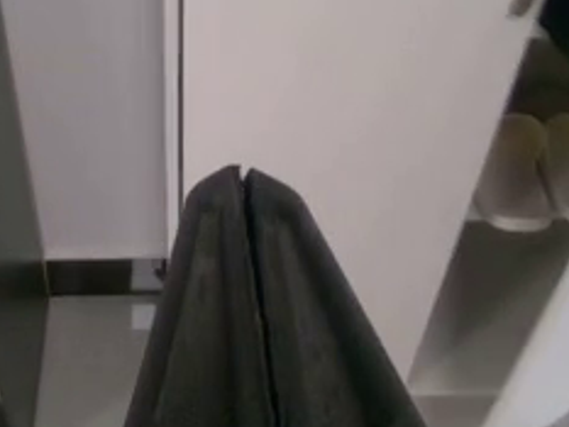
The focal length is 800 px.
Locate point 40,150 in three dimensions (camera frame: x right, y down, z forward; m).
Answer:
(-0.288, -0.075, 0.910)

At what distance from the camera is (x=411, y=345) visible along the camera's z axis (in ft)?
2.636

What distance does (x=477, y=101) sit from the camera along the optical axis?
603 mm

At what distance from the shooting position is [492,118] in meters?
0.616

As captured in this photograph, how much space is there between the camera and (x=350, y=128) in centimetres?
60.1

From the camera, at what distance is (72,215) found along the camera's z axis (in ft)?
3.251

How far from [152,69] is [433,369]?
0.447 meters

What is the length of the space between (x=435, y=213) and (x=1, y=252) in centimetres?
42.3

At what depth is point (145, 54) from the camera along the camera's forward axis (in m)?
0.841

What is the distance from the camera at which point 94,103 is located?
877mm

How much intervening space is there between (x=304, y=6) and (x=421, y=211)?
222 mm

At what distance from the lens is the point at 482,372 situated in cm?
89.3

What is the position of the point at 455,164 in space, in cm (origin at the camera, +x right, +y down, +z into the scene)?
(13.0, -3.7, 64.2)

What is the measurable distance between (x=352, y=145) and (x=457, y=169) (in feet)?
0.301

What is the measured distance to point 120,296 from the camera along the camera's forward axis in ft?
3.535

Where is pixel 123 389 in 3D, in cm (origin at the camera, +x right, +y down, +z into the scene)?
(-20.4, 22.2, 97.9)
